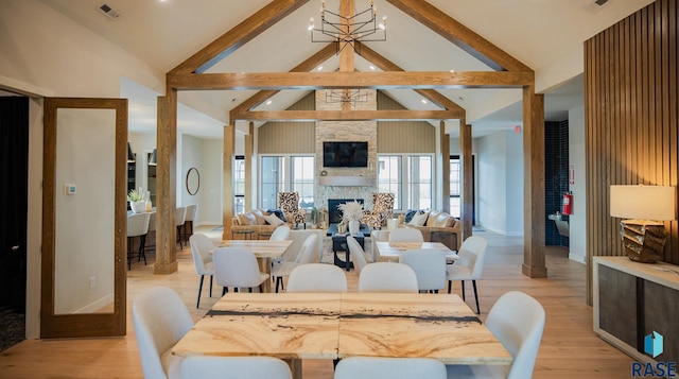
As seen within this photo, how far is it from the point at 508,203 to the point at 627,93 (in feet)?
21.7

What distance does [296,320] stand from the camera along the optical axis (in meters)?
1.74

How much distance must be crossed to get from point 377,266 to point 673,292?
6.71 feet

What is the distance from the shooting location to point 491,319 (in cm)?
194

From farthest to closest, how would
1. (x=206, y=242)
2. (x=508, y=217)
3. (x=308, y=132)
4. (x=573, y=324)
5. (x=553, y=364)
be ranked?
(x=308, y=132) > (x=508, y=217) > (x=206, y=242) > (x=573, y=324) > (x=553, y=364)

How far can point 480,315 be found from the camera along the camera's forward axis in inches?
146

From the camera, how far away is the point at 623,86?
3.51m

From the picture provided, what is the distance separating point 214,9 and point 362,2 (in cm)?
288

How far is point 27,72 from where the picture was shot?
300 cm

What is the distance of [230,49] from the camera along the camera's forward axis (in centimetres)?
539

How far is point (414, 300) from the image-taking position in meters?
2.01

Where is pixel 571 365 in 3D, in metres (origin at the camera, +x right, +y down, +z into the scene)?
(1.78, 1.35, 2.66)

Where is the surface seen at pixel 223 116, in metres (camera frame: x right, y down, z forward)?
(-2.69, -1.70, 8.04)

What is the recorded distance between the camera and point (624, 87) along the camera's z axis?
3498 mm

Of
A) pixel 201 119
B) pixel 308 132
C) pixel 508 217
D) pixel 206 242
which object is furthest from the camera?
pixel 308 132

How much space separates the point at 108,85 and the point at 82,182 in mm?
1283

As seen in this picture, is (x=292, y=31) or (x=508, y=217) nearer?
(x=292, y=31)

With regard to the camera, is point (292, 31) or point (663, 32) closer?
point (663, 32)

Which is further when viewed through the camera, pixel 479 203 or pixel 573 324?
pixel 479 203

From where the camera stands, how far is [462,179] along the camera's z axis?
27.2 feet

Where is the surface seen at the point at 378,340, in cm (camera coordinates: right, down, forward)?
(17, 65, 151)

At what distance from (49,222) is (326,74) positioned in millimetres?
3841

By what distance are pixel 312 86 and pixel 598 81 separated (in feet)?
12.0
